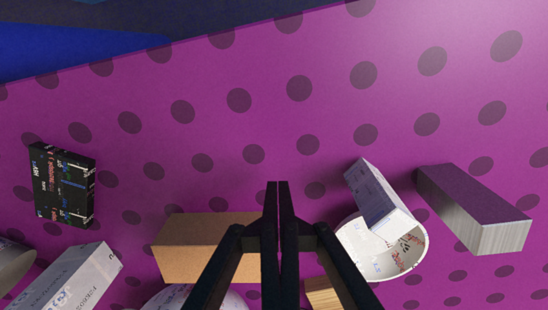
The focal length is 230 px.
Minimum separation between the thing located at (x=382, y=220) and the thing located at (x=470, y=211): 3.1 cm
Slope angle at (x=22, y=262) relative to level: 90°
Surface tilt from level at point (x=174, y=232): 90°
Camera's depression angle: 64°
